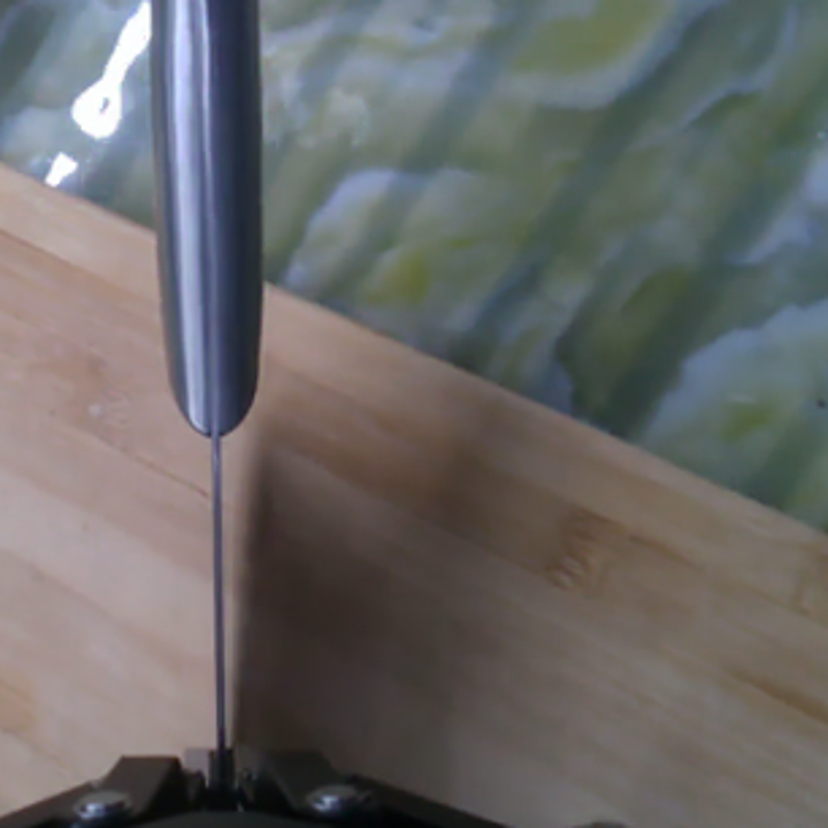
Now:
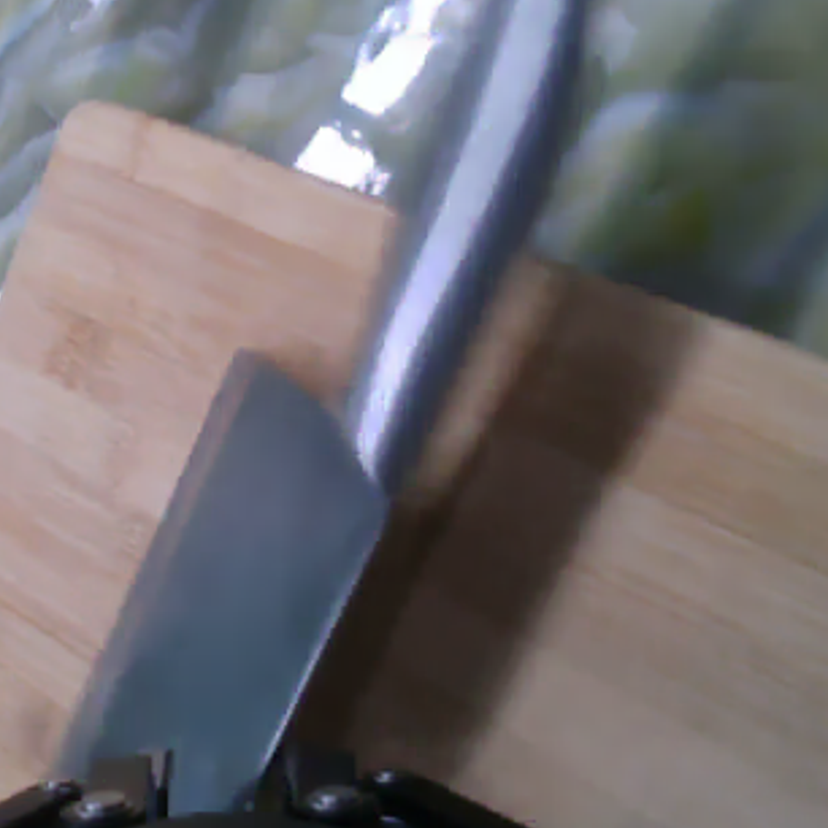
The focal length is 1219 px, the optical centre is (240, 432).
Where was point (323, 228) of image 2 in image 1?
[106, 255]
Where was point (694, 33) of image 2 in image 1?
[420, 123]
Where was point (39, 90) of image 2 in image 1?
out of view
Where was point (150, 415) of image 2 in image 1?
out of view
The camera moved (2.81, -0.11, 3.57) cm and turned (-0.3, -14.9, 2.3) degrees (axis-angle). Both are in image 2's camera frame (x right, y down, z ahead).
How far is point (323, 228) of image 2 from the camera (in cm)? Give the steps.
Same point in image 1: (106, 255)
Lens distortion: small
Corrected for the turn = (106, 255) rotated by (0.3, 14.9, -2.3) degrees = (418, 247)
Disparity in x = 418 - 323 = 95 px
Pixels from centre = 418 - 240 = 178 px
Depth = (focal length × move right - pixels from centre × move ahead) / disparity = (1219 × 2.81 - 178 × 3.57) / 95 = (3425.39 - 635.46) / 95 = 2789.93 / 95 = 29.4 cm
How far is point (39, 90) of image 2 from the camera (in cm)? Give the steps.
Same point in image 1: out of view, so can't triangulate
Estimated depth ≈ 36.8 cm
